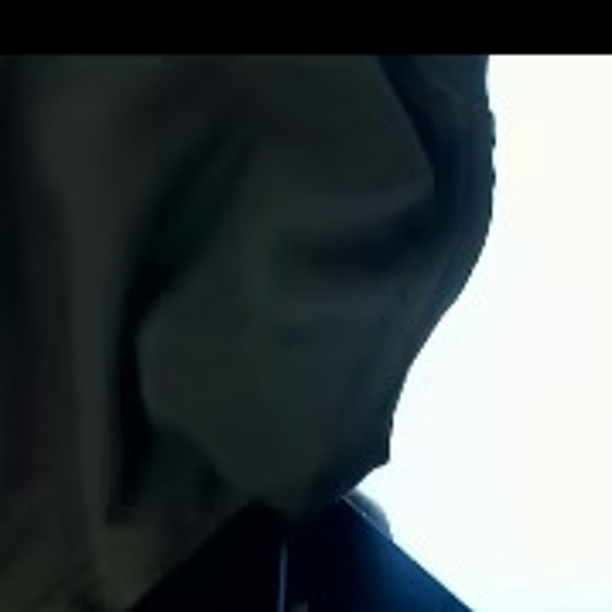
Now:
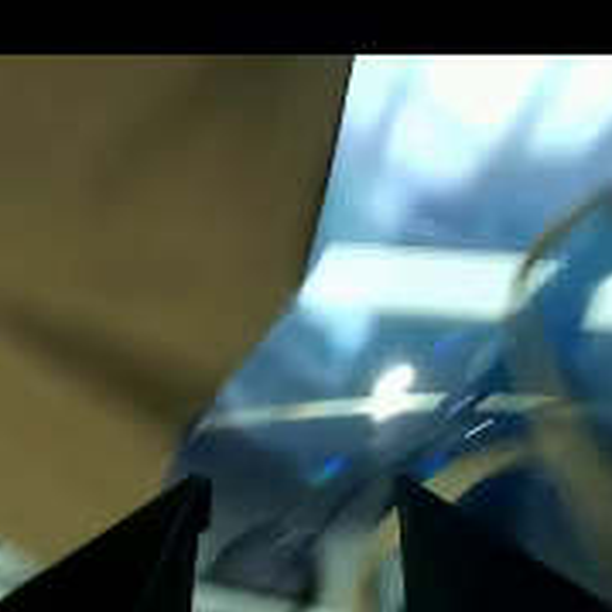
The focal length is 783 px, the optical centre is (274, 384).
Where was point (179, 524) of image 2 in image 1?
on the gripper
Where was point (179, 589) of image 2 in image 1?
on the gripper
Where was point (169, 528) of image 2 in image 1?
on the gripper
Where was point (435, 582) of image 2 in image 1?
on the gripper
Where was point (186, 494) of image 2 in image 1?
on the gripper
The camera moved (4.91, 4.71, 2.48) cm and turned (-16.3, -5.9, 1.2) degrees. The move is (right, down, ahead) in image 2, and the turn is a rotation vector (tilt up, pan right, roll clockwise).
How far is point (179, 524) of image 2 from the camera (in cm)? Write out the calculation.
Same point in image 1: it moves with the camera, so can't triangulate
Depth by eye: about 14.0 cm
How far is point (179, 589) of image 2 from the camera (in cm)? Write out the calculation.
Same point in image 1: it moves with the camera, so can't triangulate
Depth by eye: about 14.5 cm
